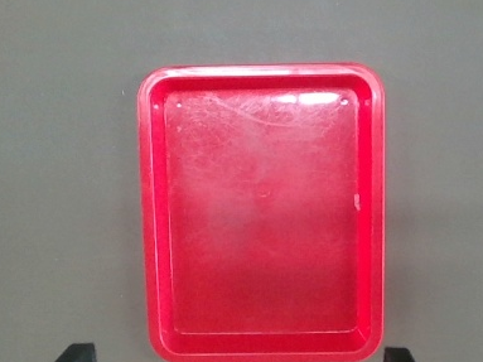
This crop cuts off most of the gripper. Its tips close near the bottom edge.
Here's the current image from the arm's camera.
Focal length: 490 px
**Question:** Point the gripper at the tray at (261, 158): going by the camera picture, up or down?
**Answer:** up

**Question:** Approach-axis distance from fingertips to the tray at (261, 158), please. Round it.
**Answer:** 0.40 m

